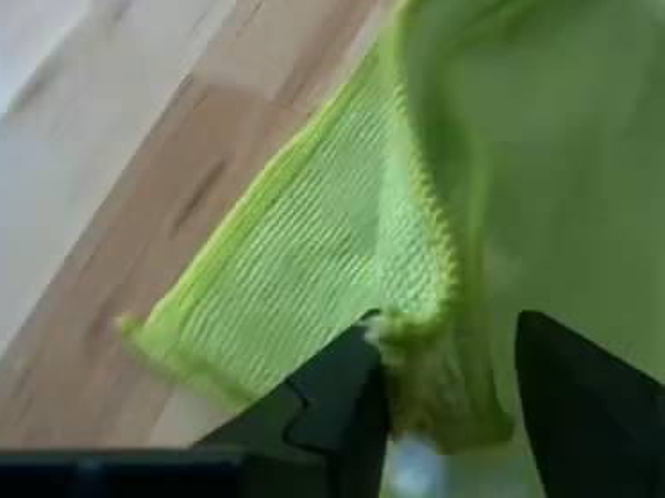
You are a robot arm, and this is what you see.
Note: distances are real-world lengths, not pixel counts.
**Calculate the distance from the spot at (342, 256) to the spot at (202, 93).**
My estimate is 7.3 centimeters.

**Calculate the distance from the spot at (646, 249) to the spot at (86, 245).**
My estimate is 15.5 centimeters.

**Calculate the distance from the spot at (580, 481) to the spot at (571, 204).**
My estimate is 9.6 centimeters.

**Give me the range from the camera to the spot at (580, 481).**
Depth: 7.3 centimeters.

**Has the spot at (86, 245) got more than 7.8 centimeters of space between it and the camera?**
Yes

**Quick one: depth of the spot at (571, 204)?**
Maybe 15.2 centimeters.

